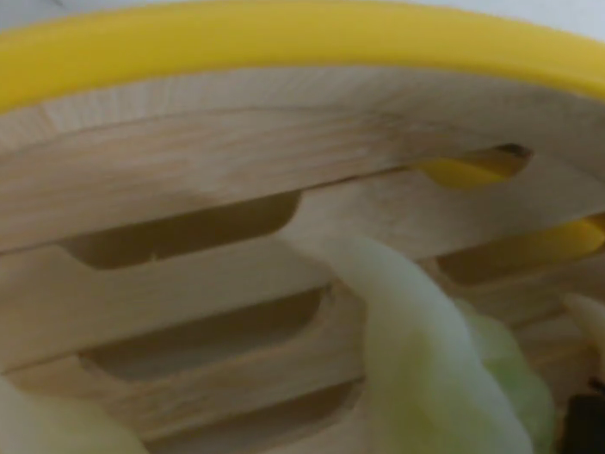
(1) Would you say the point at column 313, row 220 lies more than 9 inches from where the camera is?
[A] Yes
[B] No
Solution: [B] No
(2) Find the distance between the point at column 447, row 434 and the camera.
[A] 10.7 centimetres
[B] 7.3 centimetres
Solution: [A] 10.7 centimetres
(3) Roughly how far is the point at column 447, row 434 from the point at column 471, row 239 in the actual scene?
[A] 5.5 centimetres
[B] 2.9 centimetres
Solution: [B] 2.9 centimetres
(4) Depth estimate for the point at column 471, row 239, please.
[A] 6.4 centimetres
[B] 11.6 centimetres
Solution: [B] 11.6 centimetres
